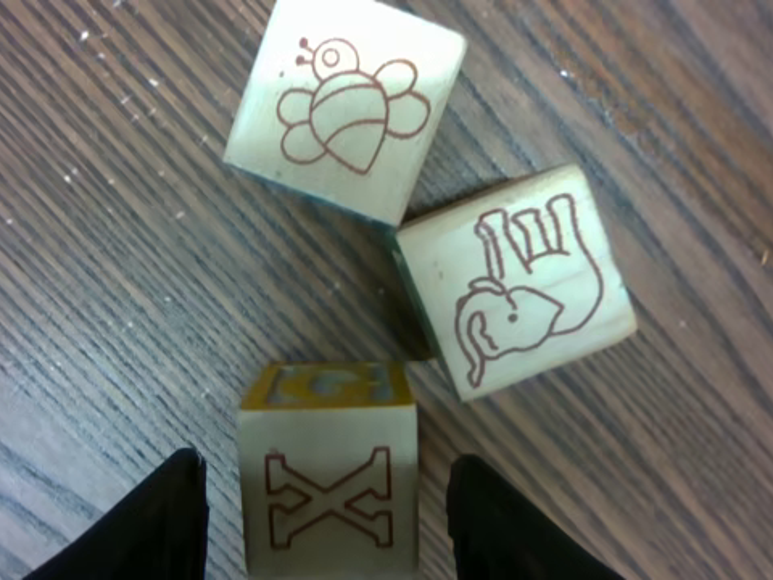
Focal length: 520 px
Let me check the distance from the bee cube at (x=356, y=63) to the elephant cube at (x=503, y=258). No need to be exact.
4 centimetres
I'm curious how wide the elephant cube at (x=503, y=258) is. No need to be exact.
3 centimetres
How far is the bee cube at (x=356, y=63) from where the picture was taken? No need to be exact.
8 centimetres
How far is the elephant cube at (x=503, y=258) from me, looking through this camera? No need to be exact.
8 centimetres
